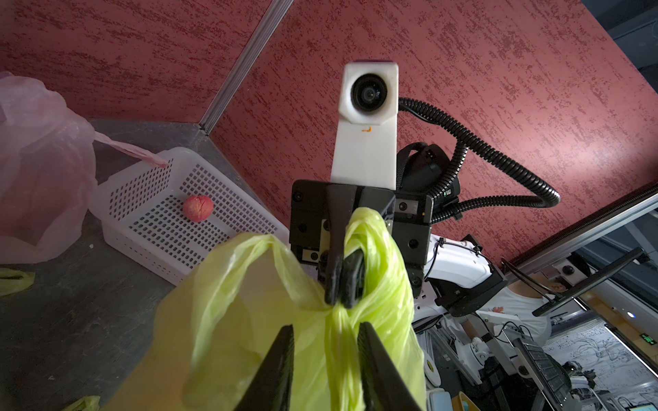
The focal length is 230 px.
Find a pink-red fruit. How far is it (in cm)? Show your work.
Position in the image: (198, 208)
Endpoints: (198, 196), (198, 222)
Apparent size = 222 - 196 = 26 px
Actual size: about 5.8 cm
Depth = focal length * actual size / apparent size = 230 * 5.8 / 26 = 51.3 cm
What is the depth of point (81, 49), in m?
0.44
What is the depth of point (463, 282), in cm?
38.1
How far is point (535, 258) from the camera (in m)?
0.66
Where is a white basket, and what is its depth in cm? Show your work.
Position in the image: (142, 170)
Endpoints: (149, 269), (224, 174)
Apparent size = sqrt((224 - 149)^2 + (269 - 174)^2) = 121 px
Actual size: about 24.9 cm
Depth = focal length * actual size / apparent size = 230 * 24.9 / 121 = 47.3 cm
